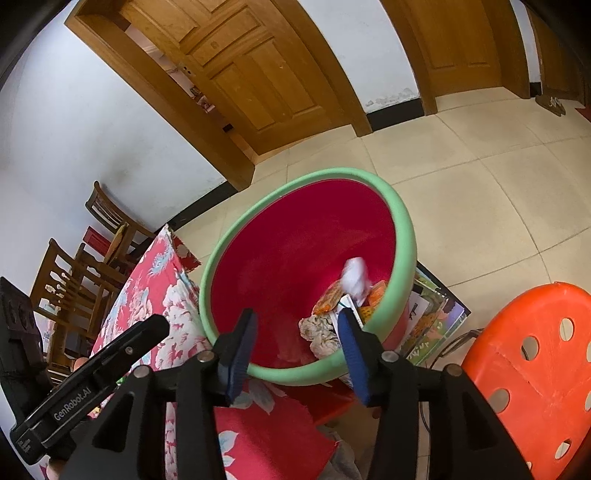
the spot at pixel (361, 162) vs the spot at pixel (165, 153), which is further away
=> spot at pixel (165, 153)
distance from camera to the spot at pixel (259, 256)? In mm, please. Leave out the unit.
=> 341
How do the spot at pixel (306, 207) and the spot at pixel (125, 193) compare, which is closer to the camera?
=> spot at pixel (306, 207)
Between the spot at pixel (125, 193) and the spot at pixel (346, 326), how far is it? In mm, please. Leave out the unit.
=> 2073
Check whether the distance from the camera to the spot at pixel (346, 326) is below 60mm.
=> No.
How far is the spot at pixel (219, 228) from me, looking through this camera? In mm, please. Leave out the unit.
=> 1448
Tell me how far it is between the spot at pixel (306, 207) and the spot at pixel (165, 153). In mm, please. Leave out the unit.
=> 1420
